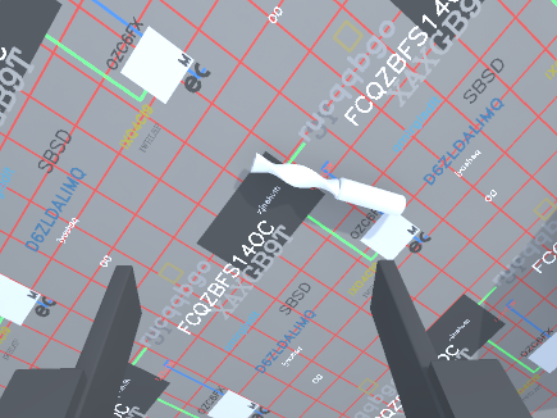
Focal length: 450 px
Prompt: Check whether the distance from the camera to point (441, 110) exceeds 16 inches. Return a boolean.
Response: False

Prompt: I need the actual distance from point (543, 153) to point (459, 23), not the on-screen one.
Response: 3.5 inches

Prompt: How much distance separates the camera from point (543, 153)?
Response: 10.1 inches

